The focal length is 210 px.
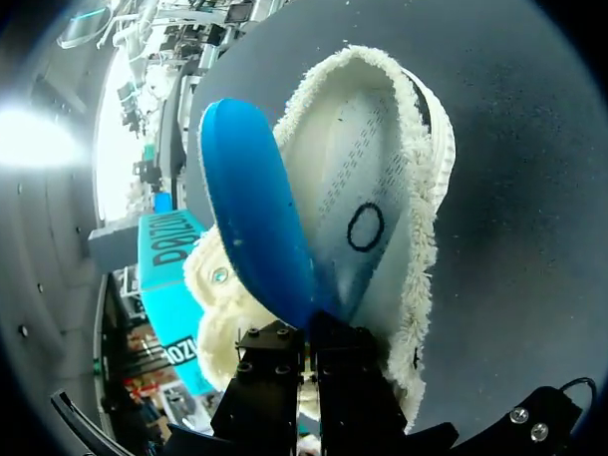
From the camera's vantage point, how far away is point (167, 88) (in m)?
2.981

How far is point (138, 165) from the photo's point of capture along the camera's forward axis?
11.983ft

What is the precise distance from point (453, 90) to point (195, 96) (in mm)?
611

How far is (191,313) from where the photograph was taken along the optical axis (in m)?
0.260

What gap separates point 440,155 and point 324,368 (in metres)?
0.109

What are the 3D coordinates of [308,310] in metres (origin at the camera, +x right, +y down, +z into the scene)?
(0.002, 0.040, 0.098)

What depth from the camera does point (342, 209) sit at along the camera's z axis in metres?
0.120

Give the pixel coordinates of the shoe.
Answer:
(413,181)

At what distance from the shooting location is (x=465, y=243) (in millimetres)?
88

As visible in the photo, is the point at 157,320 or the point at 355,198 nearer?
the point at 355,198

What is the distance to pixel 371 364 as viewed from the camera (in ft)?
0.217

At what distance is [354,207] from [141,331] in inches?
180.56

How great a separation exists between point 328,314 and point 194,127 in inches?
21.58

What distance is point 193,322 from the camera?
264 mm

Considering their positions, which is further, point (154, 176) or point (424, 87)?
point (154, 176)

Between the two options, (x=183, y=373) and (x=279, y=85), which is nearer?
(x=279, y=85)

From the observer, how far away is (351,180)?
0.372 ft

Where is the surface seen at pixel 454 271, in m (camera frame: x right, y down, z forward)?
(0.084, 0.024, 0.094)

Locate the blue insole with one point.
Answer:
(255, 220)
